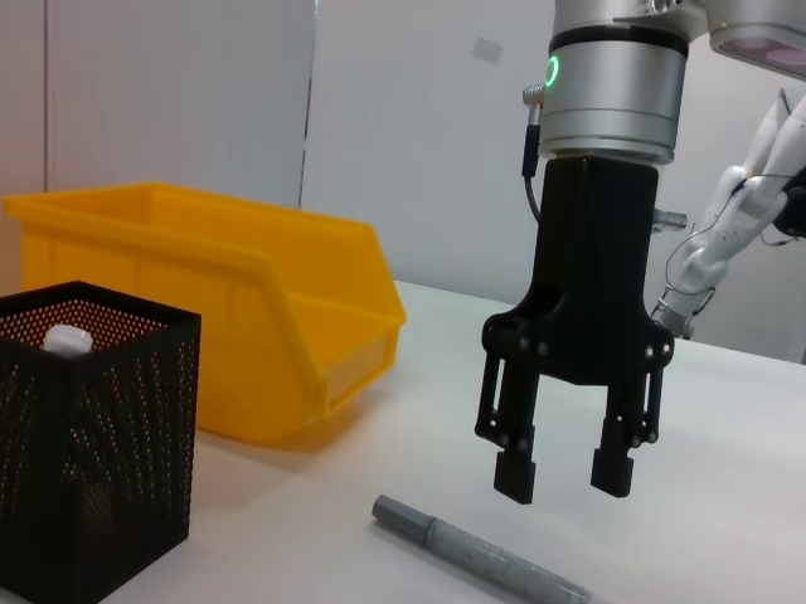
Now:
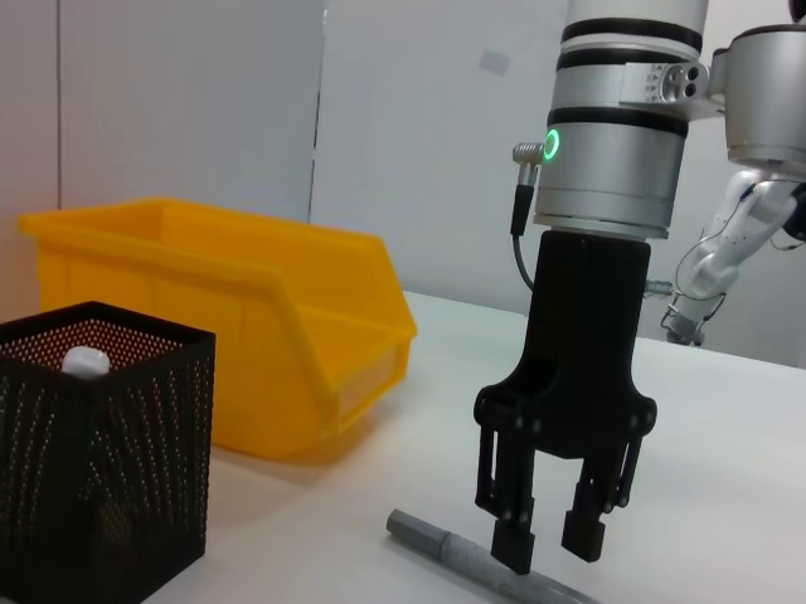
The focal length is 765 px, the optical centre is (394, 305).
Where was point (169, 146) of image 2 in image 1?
[158, 130]
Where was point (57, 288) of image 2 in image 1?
[42, 270]
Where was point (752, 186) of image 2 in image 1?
[743, 181]
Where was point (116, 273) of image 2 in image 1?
[102, 255]
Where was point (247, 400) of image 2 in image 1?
[234, 385]
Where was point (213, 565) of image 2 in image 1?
[196, 549]
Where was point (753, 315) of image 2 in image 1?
[742, 310]
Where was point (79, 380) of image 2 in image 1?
[61, 358]
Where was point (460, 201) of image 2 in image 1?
[451, 191]
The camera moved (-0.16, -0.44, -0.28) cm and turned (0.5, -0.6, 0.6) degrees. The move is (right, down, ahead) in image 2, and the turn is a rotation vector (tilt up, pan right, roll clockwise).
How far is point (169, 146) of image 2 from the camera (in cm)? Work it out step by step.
Same point in image 1: (158, 130)
Lens distortion: small
Corrected for the turn = (158, 130) rotated by (-0.5, 0.6, -0.6) degrees = (165, 140)
Shift in y = 140 − 146 = -6 px, too small to triangulate
Depth ≈ 65.1 cm
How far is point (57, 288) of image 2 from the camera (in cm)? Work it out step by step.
Same point in image 1: (42, 270)
Lens distortion: small
Corrected for the turn = (42, 270) rotated by (-0.5, 0.6, -0.6) degrees = (51, 280)
Shift in y = 280 − 288 = -8 px, too small to triangulate
Depth ≈ 48.0 cm
